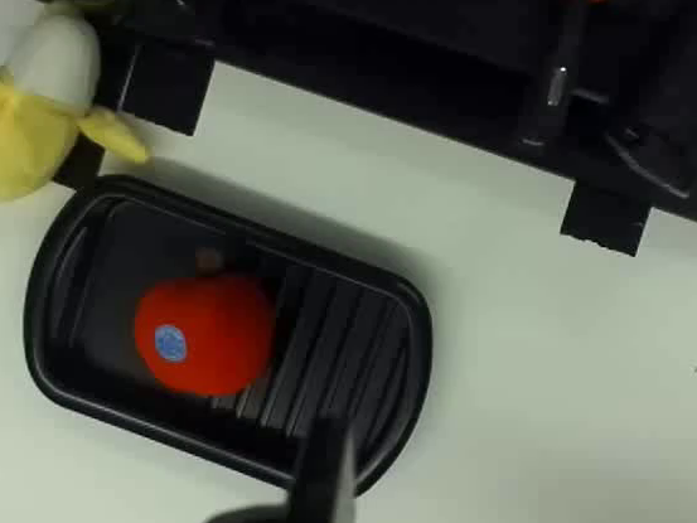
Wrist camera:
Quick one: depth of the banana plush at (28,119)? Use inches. Approx. 22.5 inches
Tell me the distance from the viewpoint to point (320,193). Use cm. Approx. 59.1 centimetres
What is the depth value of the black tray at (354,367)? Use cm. Approx. 58.8 centimetres
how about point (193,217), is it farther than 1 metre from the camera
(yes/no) No
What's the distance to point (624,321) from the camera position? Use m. Approx. 0.573 metres
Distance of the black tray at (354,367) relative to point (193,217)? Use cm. Approx. 13.6 centimetres
